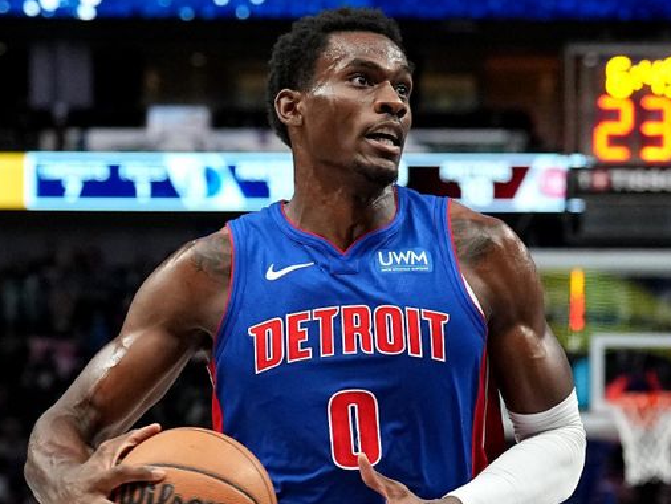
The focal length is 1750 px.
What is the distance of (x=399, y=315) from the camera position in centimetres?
365

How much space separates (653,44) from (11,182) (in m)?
7.25

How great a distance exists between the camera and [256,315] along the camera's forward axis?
369 cm

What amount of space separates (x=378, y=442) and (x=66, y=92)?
59.5ft

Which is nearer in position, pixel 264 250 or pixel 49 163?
pixel 264 250

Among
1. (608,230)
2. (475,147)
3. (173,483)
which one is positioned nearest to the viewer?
(173,483)

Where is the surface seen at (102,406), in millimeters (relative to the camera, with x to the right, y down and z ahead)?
(-497, 330, 3734)

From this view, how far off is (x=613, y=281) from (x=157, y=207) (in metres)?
6.13

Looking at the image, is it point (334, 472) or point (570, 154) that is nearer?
point (334, 472)

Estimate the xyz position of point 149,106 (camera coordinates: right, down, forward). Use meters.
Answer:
(-2.19, -1.70, 20.66)

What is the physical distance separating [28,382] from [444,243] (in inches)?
612

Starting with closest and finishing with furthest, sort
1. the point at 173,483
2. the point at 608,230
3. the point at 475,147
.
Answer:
the point at 173,483, the point at 608,230, the point at 475,147

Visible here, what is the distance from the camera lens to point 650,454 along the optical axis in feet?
37.7

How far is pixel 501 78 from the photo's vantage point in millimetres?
24357

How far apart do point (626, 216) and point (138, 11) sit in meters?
7.60

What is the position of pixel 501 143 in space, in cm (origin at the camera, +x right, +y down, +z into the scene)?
(164, -106, 1732)

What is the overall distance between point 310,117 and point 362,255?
1.06 feet

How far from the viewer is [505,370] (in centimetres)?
377

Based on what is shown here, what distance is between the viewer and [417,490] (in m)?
3.62

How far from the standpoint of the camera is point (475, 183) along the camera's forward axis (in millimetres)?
16805

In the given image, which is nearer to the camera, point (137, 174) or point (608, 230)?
point (608, 230)

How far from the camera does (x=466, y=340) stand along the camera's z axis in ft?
12.0

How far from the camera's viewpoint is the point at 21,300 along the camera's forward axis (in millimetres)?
19984
